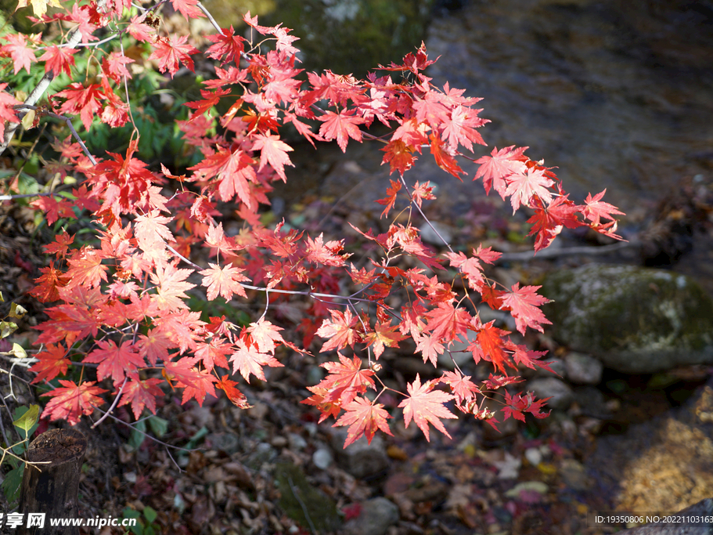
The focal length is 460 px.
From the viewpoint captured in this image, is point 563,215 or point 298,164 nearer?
point 563,215

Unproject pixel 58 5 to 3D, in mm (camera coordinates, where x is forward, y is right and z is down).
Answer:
(1678, -1068, -941)

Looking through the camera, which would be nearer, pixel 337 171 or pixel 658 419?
pixel 658 419

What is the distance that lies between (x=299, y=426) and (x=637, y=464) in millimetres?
2360

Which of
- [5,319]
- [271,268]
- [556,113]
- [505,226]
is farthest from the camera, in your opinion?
[556,113]

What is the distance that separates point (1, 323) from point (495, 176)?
6.39 ft

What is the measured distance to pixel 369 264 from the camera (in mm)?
3772

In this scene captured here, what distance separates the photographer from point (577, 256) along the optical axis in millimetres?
4439

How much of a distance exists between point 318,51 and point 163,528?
14.2 ft

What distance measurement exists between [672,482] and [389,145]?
3.11 metres

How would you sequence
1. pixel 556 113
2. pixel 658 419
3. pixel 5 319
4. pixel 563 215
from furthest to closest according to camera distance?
pixel 556 113
pixel 658 419
pixel 5 319
pixel 563 215

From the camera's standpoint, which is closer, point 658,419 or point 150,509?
point 150,509

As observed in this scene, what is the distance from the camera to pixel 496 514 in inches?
111

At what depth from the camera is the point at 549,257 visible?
14.4 feet

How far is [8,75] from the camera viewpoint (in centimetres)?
285

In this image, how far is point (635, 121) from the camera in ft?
20.5

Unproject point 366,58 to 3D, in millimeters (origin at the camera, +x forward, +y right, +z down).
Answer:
(5186, 120, -2371)

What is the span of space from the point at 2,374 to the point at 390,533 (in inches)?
83.2

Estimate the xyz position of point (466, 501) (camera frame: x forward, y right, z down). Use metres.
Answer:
(2.85, 0.69, 1.47)

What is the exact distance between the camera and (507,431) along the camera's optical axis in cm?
323

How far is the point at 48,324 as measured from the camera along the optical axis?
5.14 ft

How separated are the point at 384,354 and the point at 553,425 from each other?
1.34 metres

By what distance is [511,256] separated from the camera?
4238mm
